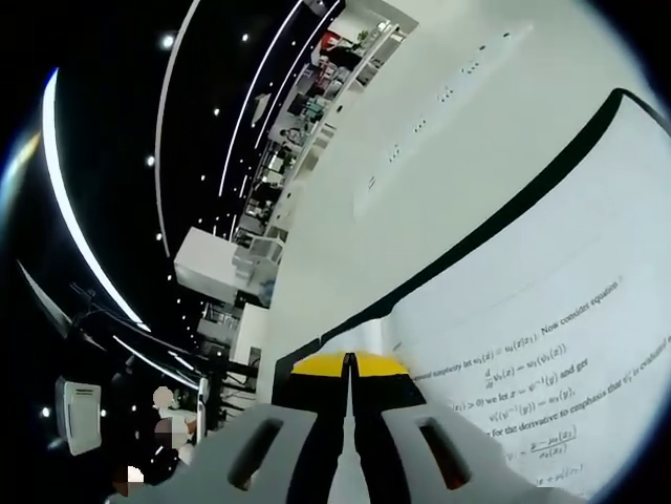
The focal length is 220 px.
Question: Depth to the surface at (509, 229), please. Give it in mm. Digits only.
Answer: 70

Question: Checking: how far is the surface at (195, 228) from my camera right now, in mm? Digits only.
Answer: 4016

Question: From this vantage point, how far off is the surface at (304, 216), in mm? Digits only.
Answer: 586

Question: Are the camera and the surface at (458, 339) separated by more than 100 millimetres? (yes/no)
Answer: no

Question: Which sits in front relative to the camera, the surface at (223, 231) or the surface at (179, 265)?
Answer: surface at (179, 265)

